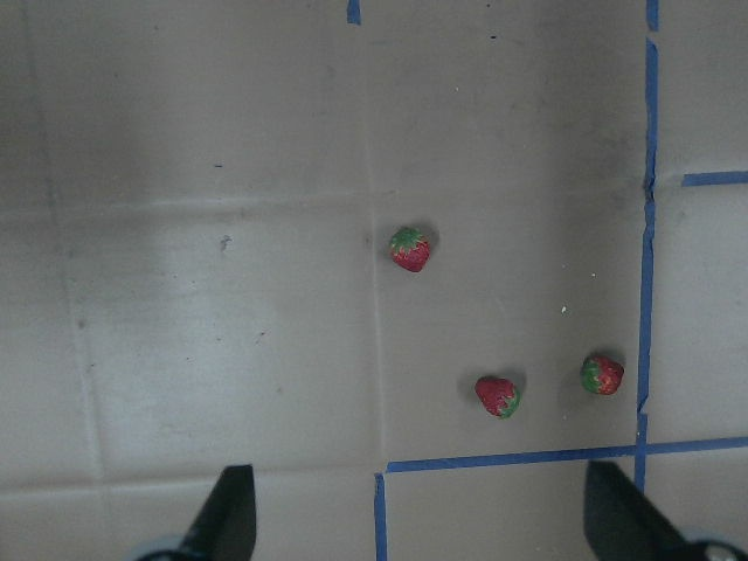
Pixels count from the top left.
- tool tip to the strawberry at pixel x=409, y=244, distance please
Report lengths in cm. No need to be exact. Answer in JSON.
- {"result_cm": 28}
